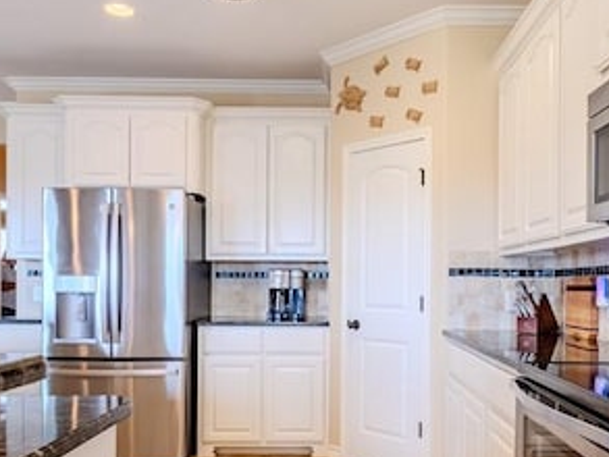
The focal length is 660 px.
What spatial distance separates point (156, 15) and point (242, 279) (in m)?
1.93

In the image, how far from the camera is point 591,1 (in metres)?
2.22

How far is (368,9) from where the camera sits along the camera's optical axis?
375cm

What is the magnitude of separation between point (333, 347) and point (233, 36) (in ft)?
6.75

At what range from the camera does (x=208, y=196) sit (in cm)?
481

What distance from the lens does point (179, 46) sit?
445 cm

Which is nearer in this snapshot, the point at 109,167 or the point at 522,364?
the point at 522,364

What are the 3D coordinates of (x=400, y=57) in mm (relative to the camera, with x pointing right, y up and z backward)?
(577, 1006, -3990)

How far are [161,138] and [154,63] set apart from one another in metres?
0.54

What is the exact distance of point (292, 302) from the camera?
15.9ft

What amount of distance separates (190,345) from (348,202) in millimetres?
1400

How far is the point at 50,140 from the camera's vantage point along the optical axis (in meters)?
5.02

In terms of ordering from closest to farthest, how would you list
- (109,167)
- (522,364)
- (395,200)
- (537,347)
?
(522,364)
(537,347)
(395,200)
(109,167)

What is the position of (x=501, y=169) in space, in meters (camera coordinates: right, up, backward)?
(1.02, 0.30, -3.39)

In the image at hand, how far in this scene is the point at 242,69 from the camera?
4870 millimetres

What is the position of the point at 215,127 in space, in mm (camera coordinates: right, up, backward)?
(-610, 695, -4823)

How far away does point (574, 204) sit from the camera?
238 cm

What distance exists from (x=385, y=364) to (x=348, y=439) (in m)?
0.61

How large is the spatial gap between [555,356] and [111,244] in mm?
2945

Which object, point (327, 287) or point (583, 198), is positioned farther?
point (327, 287)

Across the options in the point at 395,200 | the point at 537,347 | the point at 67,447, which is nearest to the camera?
the point at 67,447

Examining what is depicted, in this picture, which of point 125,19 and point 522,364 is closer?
point 522,364

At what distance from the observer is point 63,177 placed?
4.84 meters
